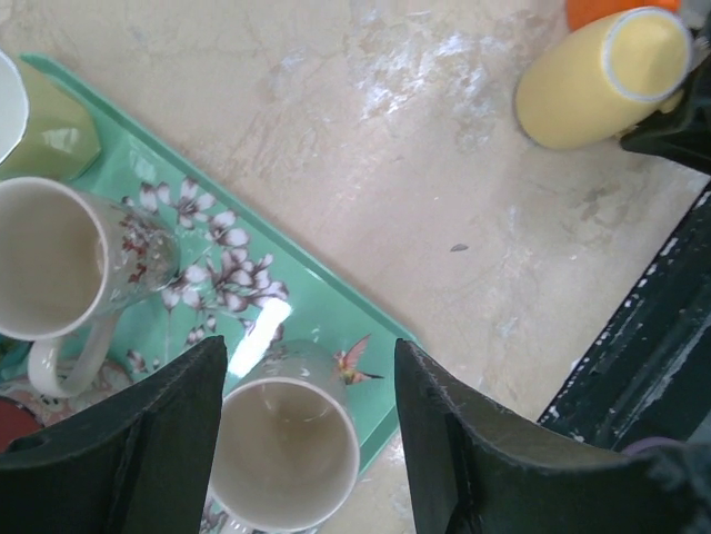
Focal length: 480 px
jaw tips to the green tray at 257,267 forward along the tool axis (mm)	192
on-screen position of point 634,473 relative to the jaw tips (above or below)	below
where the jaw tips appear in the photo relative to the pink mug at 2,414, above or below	above
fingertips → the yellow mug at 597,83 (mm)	271
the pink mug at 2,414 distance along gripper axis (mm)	52
